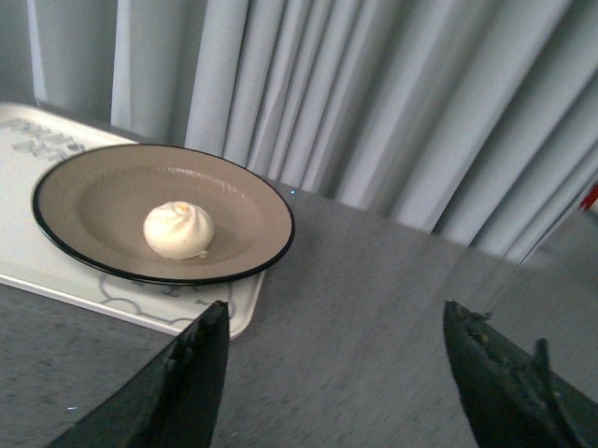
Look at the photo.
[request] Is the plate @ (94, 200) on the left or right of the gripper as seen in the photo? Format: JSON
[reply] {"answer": "left"}
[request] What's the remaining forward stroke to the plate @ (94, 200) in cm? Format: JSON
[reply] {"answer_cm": 24.3}
